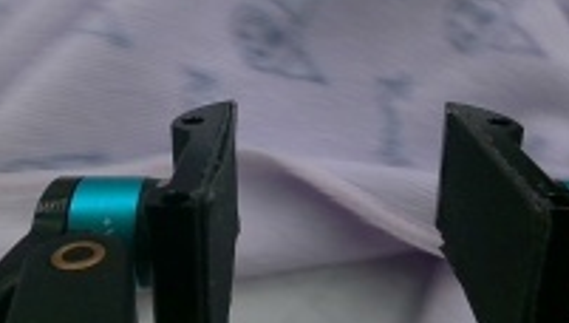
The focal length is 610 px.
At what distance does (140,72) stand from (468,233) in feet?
0.257

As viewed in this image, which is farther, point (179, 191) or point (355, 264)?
point (355, 264)

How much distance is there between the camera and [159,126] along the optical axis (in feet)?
0.439

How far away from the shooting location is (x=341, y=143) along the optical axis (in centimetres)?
15.3

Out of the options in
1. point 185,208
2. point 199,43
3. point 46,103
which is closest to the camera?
point 185,208

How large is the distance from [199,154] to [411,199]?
0.210 ft

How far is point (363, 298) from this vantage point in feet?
0.482

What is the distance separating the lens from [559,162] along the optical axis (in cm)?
16.8

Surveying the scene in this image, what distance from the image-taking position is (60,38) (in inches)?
5.20

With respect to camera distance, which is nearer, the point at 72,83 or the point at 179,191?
the point at 179,191

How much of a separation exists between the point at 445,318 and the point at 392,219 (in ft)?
0.131

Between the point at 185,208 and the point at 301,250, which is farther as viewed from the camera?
the point at 301,250

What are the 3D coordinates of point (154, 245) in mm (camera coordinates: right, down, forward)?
(-15, 10, 71)

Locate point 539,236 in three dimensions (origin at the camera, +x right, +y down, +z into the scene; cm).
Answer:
(2.9, 0.8, 7.1)

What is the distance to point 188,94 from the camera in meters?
0.140

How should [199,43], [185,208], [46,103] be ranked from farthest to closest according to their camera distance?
[199,43] → [46,103] → [185,208]

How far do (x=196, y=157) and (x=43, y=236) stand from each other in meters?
0.021

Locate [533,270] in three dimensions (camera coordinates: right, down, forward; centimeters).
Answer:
(2.9, 1.2, 7.2)

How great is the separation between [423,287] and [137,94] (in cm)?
8.2

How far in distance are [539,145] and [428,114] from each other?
3.2cm

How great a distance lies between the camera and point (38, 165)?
115 mm

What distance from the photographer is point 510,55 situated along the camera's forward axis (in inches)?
6.79

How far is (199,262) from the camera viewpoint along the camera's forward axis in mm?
71
